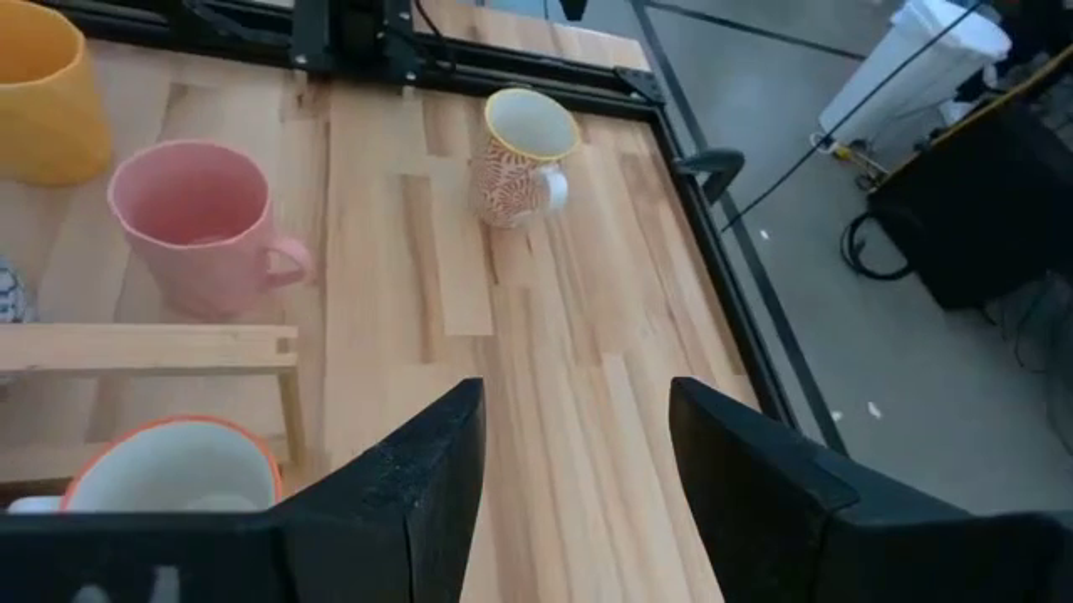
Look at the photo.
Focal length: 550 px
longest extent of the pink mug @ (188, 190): 11.9 centimeters
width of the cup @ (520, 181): 6.8 centimeters
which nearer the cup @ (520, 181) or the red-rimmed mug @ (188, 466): the red-rimmed mug
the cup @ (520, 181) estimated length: 12.2 centimeters
